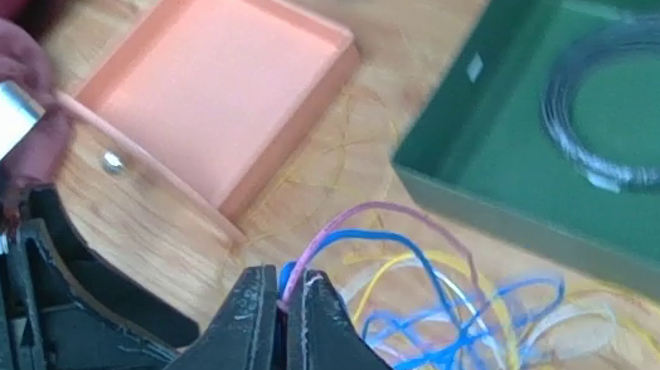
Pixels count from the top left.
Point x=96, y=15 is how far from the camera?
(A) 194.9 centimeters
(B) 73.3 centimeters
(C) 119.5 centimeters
B
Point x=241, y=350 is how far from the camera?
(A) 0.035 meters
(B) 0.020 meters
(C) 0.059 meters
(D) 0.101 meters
D
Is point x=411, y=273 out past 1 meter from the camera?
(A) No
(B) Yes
A
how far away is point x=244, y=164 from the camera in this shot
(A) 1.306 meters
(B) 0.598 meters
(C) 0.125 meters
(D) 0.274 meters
B
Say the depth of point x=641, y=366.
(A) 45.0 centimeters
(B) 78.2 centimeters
A
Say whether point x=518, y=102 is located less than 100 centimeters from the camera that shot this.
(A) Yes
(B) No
A
